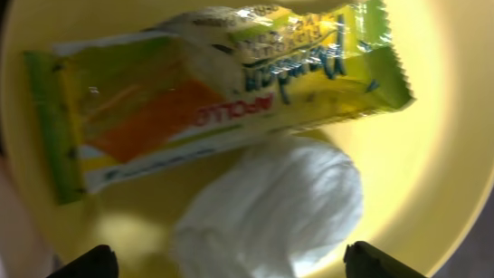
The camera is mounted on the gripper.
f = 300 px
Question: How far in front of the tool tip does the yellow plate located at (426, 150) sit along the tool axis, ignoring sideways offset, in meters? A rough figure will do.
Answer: 0.04 meters

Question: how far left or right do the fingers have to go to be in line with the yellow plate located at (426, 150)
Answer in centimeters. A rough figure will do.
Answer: right by 9 centimeters

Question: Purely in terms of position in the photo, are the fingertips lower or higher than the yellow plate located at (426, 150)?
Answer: lower

